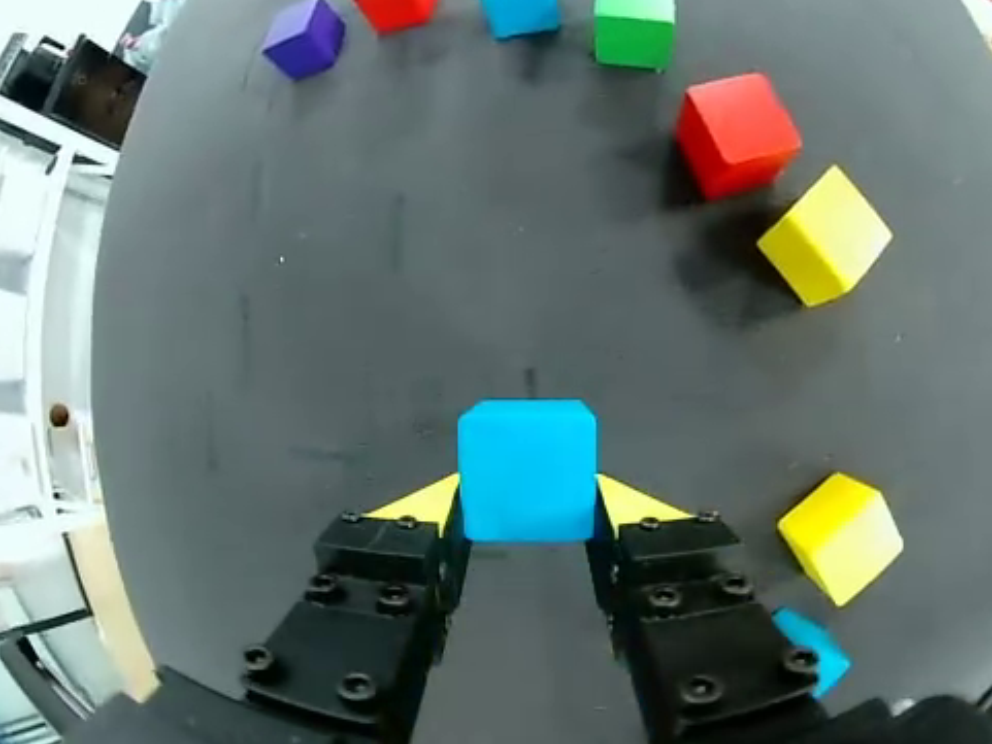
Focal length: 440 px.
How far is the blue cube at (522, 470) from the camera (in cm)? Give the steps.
Real size ≈ 3.1 cm
Opposite edges: (458, 470), (597, 470)
Size in the image = 597 - 458 = 139 px
Depth = focal length × real size / size in the image = 440 × 3.1 / 139 = 9.8 cm
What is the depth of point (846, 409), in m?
0.125
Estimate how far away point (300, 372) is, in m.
0.165
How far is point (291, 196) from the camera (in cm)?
17.7
